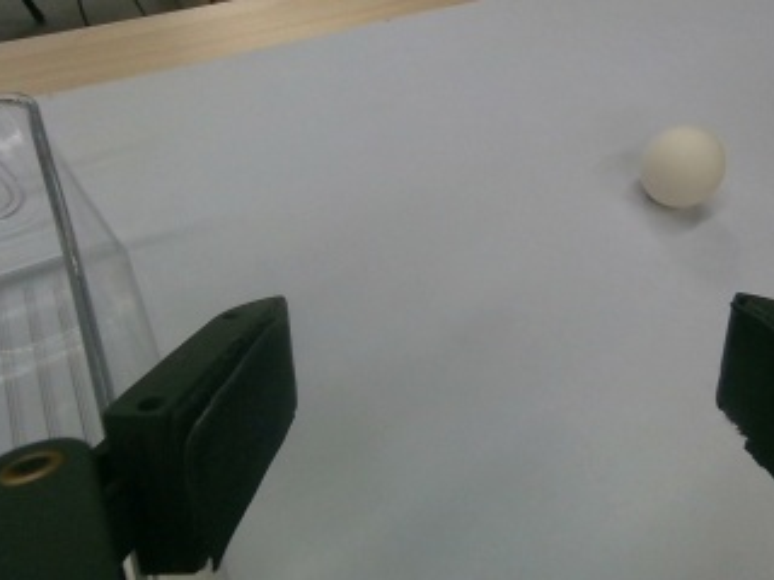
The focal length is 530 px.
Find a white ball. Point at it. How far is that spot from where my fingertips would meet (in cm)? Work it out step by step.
Where the fingertips would meet: pixel (500, 324), depth: about 11.4 cm
White ball: pixel (680, 167), depth: about 24.7 cm
Ahead = object depth - fingertip depth = 24.7 - 11.4 = 13.3 cm
Right of the fingertips: about 9.7 cm
Down from the fingertips: about -6.5 cm
Straight-line distance = sqrt(ahead^2 + right^2 + down^2) = sqrt(13.3^2 + 9.7^2 + (-6.5)^2) = 17.7 cm
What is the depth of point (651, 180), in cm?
25.6
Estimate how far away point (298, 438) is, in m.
0.190
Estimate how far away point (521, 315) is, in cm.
22.8
